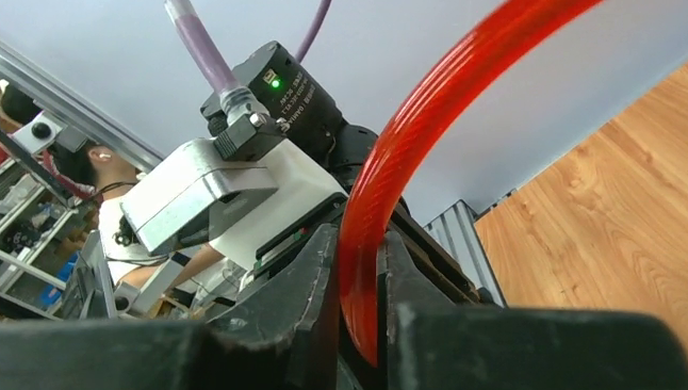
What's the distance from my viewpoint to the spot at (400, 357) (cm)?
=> The depth is 4.0 centimetres.
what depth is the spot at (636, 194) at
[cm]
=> I'd estimate 54.2 centimetres.
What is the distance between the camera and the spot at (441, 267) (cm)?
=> Around 20.9 centimetres.
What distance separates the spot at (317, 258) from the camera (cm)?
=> It's 11.2 centimetres away.
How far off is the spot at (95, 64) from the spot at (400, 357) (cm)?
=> Roughly 75.0 centimetres in a straight line.
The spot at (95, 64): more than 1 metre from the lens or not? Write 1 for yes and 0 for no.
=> 0
